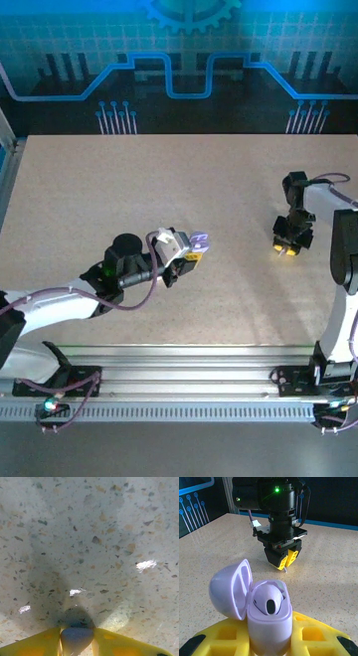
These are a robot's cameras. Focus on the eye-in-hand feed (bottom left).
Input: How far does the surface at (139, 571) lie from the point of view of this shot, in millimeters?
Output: 74 mm
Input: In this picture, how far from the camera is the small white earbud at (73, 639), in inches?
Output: 3.1 in
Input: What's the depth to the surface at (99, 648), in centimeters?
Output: 6.9 cm
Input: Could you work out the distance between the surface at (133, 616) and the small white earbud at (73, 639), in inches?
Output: 1.2 in
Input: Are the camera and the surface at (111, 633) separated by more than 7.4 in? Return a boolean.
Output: false
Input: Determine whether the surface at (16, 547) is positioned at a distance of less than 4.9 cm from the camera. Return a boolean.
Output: false
